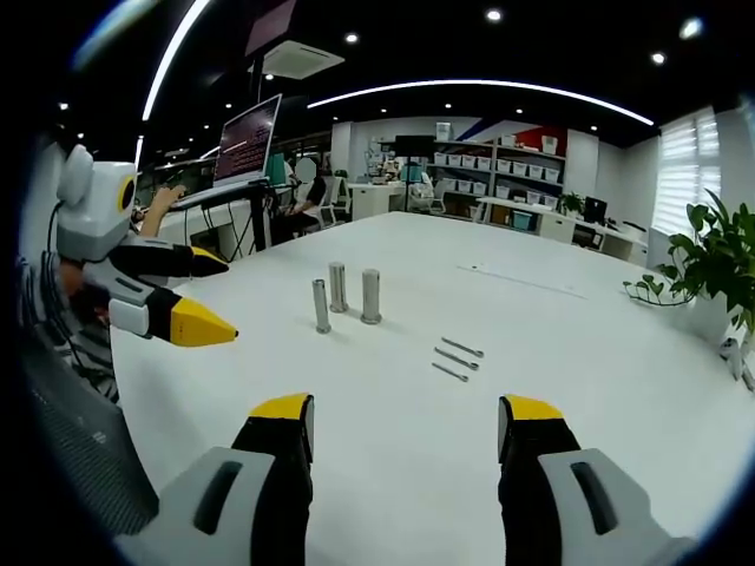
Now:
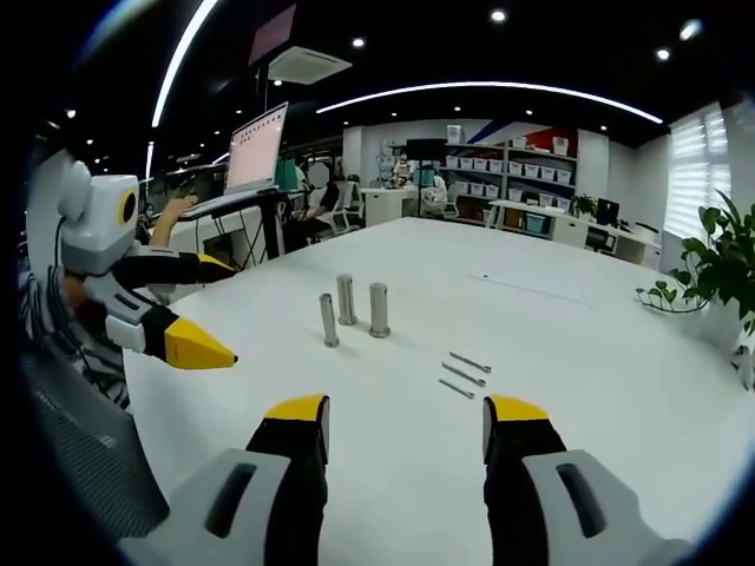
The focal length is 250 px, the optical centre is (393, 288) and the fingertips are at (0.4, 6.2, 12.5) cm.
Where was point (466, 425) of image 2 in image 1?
[461, 407]
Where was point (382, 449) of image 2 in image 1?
[376, 434]
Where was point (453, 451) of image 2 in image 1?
[449, 433]
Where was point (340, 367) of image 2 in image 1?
[332, 353]
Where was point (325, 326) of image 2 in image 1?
[317, 312]
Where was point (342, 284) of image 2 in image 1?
[334, 272]
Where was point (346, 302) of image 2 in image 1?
[337, 289]
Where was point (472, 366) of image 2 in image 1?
[464, 350]
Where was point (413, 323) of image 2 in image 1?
[404, 311]
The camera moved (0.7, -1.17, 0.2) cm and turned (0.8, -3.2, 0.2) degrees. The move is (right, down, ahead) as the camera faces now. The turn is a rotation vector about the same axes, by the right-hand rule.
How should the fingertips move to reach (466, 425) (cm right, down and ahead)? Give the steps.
Match in image 1: (461, 407)
Lens distortion: too large to triangulate
Estimated depth ~ 18.4 cm
Right of the camera ~ 6.2 cm
Down from the camera ~ 11.6 cm
Offset = (right, down, depth) - fingertips = (6.2, 11.6, 18.4) - (0.4, 6.2, 12.5) = (5.8, 5.4, 5.9) cm
Between the fingers? no
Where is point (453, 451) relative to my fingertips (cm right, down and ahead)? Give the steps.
Match in image 1: (449, 433)
Lens distortion: too large to triangulate
Estimated depth ~ 16.2 cm
Right of the camera ~ 4.7 cm
Down from the camera ~ 12.7 cm
Offset = (right, down, depth) - fingertips = (4.7, 12.7, 16.2) - (0.4, 6.2, 12.5) = (4.3, 6.5, 3.7) cm
Between the fingers? no
